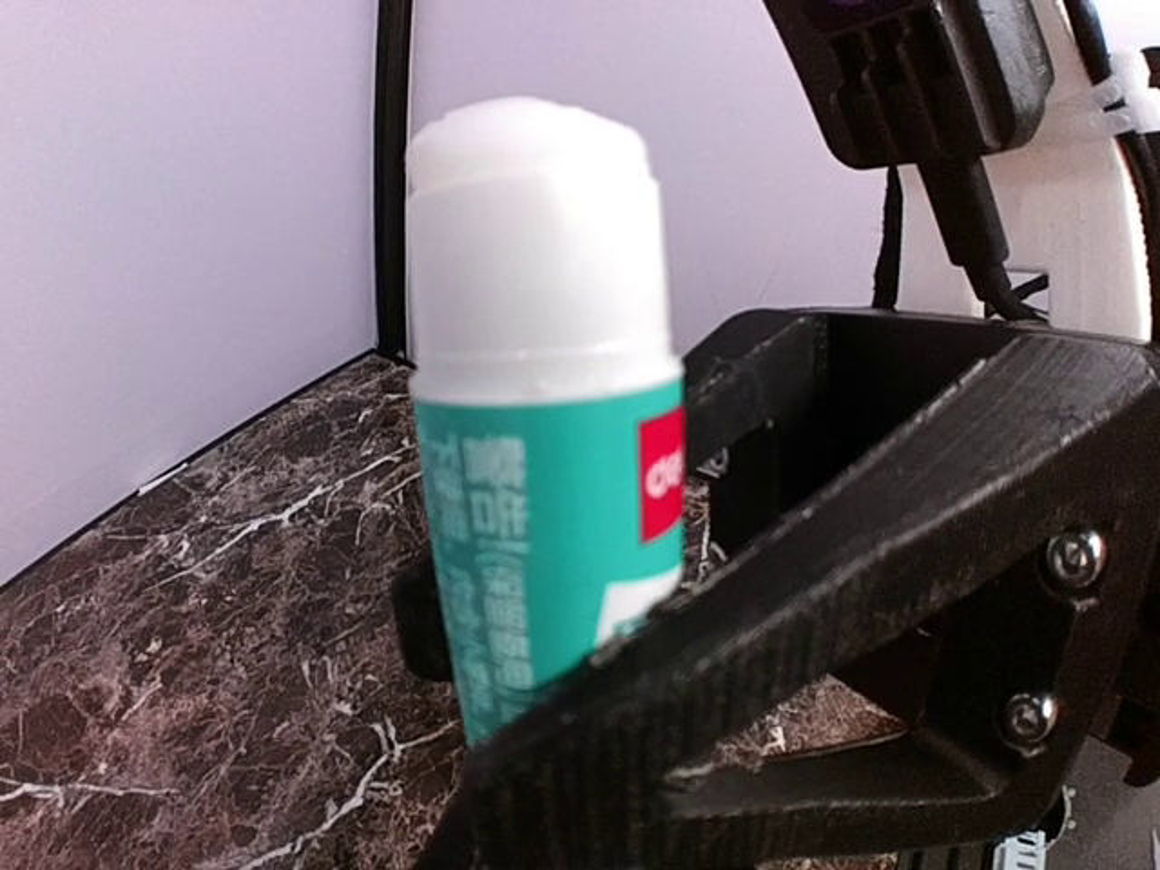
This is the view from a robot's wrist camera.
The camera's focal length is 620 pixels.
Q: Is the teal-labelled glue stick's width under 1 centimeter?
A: no
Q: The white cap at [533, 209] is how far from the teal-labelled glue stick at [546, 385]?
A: roughly 1.2 centimeters
